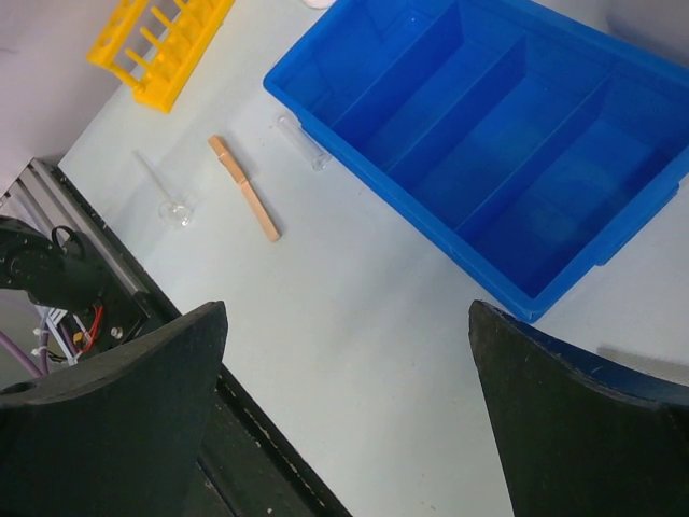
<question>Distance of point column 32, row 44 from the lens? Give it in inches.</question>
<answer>24 in or so.</answer>
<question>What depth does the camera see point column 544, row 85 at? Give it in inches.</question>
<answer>It's about 16 in away.</answer>
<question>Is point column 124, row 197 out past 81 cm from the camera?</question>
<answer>No</answer>
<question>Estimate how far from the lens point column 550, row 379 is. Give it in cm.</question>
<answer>Point column 550, row 379 sits about 9 cm away.</answer>
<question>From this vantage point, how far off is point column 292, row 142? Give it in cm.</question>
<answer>I'd say 50 cm.</answer>
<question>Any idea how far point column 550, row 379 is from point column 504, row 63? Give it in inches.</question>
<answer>Looks like 14 in.</answer>
